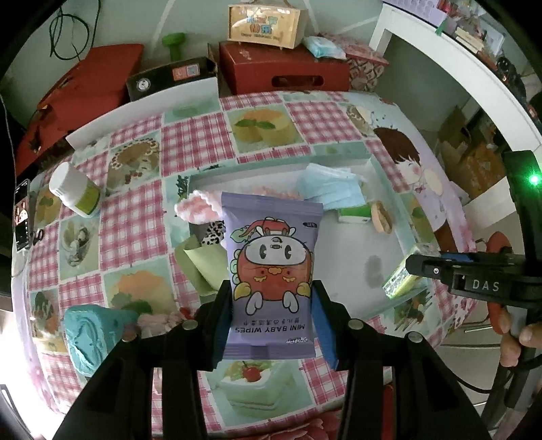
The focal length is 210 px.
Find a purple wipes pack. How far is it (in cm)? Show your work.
Pixel: (271, 234)
Opposite edges: (229, 276), (311, 276)
Apparent size = 311 - 229 = 82 px
Actual size ~ 4.4 cm
Depth = focal length * actual size / apparent size = 210 * 4.4 / 82 = 11.3 cm
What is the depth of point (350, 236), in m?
0.27
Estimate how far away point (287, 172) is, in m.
0.30
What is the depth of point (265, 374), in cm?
20.5
